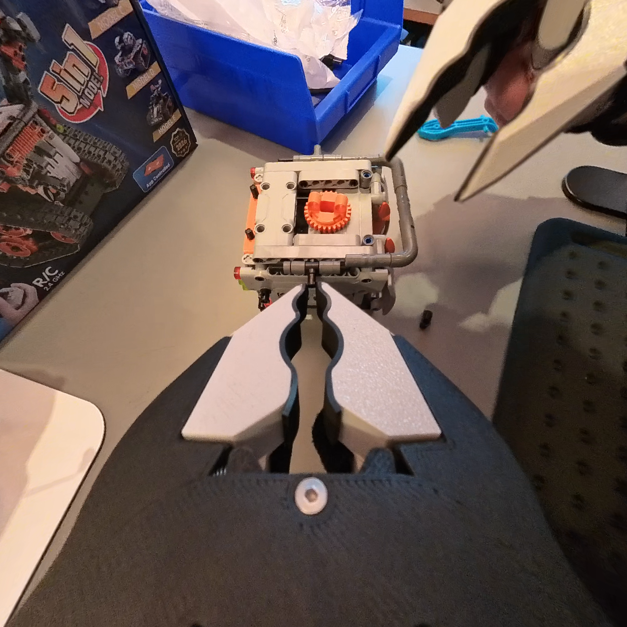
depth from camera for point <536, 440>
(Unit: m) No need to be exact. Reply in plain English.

Point <536, 440> sits 0.19m from the camera.

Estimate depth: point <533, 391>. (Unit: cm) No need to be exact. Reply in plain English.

In this image, the depth of point <533, 391> is roughly 20cm.

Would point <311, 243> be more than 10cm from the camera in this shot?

Yep.

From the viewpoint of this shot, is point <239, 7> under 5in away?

Nope.

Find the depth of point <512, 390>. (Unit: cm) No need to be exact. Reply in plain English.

The estimated depth of point <512, 390> from the camera is 21cm.

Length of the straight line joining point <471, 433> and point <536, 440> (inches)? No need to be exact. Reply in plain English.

Between point <471, 433> and point <536, 440>, the distance is 7in.

